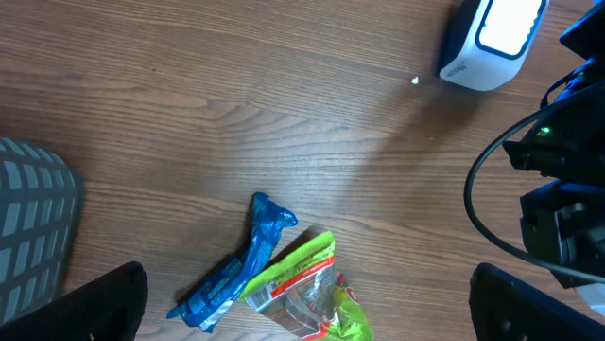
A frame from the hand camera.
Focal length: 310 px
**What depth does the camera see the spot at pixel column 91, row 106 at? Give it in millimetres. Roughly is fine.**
362 mm.

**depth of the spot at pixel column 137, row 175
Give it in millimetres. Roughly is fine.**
369 mm.

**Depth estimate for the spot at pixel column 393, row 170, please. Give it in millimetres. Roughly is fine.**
427 mm.

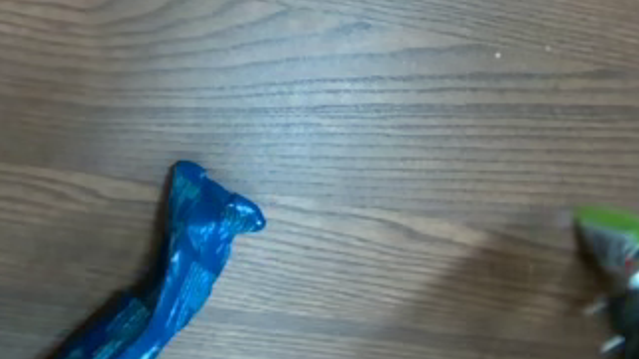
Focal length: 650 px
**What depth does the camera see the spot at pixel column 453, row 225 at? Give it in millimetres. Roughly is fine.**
435 mm.

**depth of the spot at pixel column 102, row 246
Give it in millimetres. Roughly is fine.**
383 mm.

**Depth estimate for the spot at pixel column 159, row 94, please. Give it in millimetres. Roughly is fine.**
384 mm.

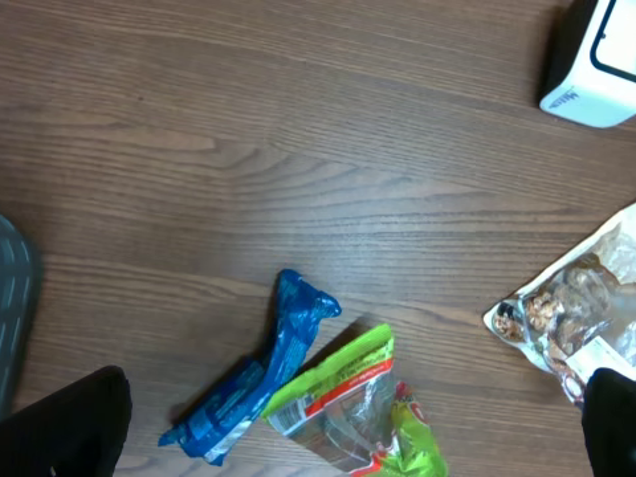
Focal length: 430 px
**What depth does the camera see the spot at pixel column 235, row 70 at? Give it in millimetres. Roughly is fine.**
399 mm.

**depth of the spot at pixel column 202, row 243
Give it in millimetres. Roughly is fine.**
391 mm.

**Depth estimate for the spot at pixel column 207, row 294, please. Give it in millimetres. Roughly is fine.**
390 mm.

